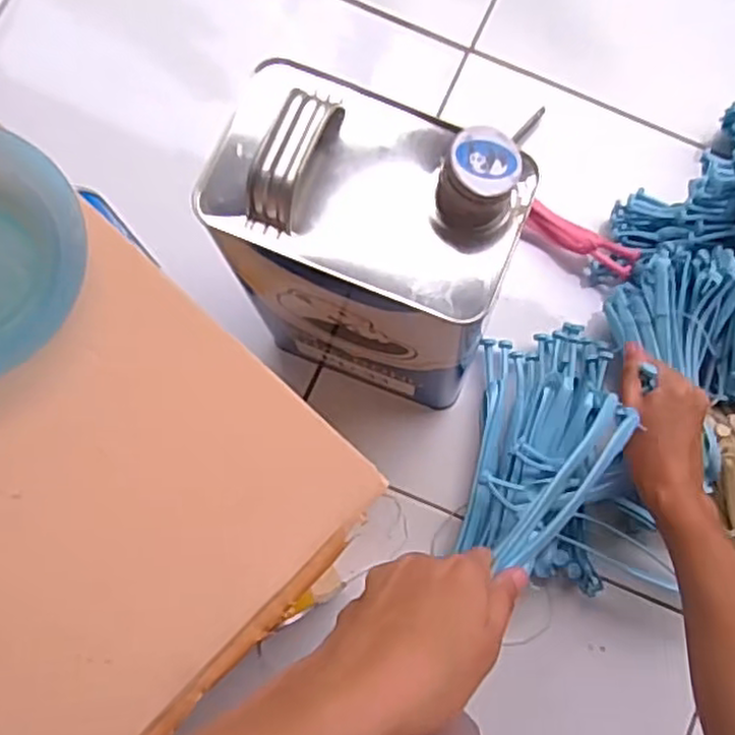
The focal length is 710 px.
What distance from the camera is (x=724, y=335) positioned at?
1.758ft

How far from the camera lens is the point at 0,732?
1.060ft

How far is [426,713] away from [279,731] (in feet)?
0.170

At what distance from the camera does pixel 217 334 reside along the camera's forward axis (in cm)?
36.3

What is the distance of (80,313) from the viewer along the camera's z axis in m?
0.356

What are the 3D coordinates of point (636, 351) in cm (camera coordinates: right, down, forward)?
(19.1, -1.1, 49.2)

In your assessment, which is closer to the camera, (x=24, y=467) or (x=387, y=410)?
(x=24, y=467)

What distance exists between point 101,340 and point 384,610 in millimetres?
190

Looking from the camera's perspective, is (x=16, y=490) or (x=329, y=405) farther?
(x=329, y=405)

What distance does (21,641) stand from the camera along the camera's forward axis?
335mm

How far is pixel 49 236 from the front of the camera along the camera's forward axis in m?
0.370

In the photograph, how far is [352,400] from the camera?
0.614m

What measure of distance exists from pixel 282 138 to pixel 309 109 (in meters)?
0.023

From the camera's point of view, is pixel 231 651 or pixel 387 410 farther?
pixel 387 410

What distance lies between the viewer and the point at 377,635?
10.23 inches

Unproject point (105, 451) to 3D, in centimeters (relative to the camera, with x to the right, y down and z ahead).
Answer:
(-12.6, 4.2, 35.6)

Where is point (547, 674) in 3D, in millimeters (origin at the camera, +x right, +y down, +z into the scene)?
(145, 248, 544)

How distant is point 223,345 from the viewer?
0.363 metres

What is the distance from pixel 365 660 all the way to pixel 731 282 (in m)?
0.424

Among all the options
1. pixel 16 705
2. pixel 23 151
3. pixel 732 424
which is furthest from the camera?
pixel 732 424

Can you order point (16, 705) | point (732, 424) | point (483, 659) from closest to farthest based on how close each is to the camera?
point (483, 659) → point (16, 705) → point (732, 424)

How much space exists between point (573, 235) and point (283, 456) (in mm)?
365

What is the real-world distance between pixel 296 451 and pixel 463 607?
115mm
